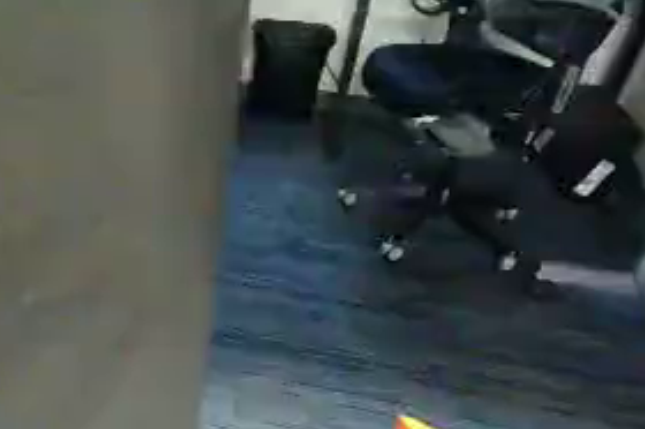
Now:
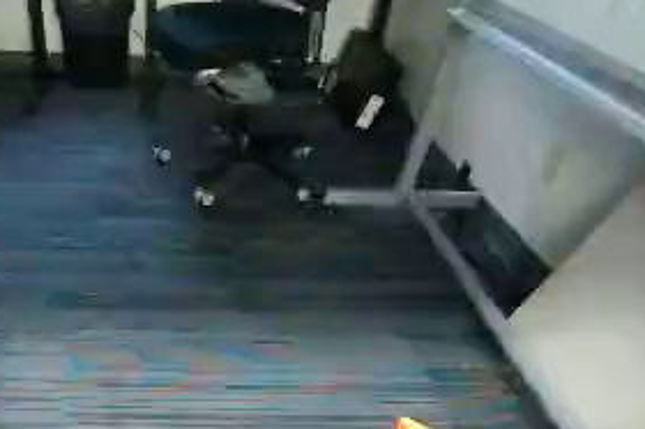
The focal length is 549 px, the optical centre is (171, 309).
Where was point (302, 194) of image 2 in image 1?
[508, 263]
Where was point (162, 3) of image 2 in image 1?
[372, 41]
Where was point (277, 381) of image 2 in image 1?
out of view
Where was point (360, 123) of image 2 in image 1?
[578, 190]
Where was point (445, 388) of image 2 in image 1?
out of view
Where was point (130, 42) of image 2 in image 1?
[322, 78]
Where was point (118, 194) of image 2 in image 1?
[297, 234]
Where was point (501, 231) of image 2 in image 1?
out of view
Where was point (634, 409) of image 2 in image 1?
out of view
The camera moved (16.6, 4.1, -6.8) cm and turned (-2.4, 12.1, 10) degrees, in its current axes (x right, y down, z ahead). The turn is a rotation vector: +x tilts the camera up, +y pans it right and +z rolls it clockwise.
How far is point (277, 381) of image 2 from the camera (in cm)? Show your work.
In image 1: out of view, so can't triangulate
Estimated depth: about 135.6 cm
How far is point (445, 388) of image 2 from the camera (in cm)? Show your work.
In image 1: out of view, so can't triangulate
Estimated depth: about 136.3 cm
